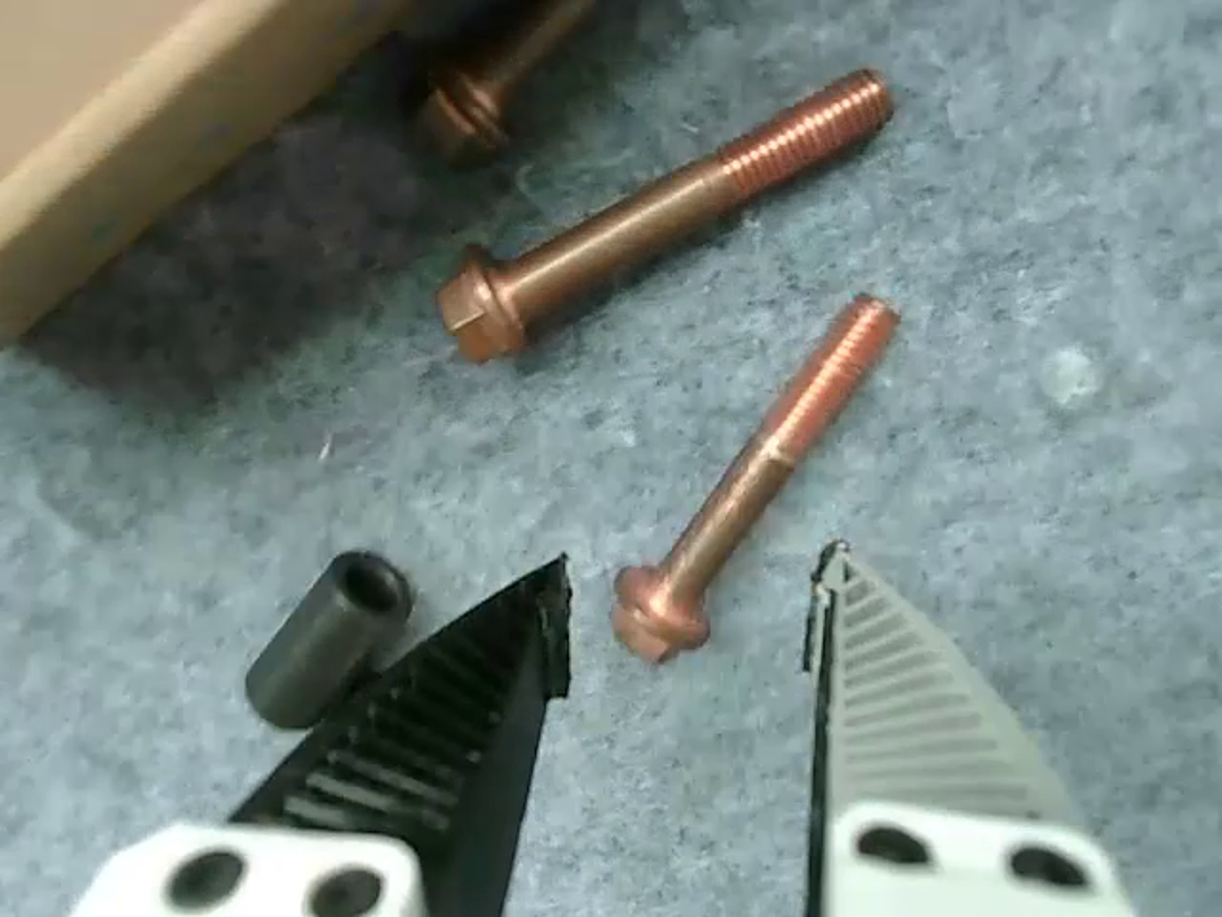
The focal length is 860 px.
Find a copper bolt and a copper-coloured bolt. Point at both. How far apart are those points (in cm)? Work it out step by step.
Copper bolt: at (659, 619), depth ~ 16.2 cm
Copper-coloured bolt: at (493, 300), depth ~ 13.3 cm
Offset across the image ~ 6.1 cm
Depth offset = 16.2 - 13.3 = 2.9 cm
Straight-line distance = sqrt(offset across the image**2 + depth offset**2) = sqrt(6.1**2 + 2.9**2) = 6.8 cm
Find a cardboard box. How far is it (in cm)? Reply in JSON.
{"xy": [128, 96], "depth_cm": 8.8}
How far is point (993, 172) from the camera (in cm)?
13.7
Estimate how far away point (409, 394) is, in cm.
15.6
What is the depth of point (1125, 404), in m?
0.151
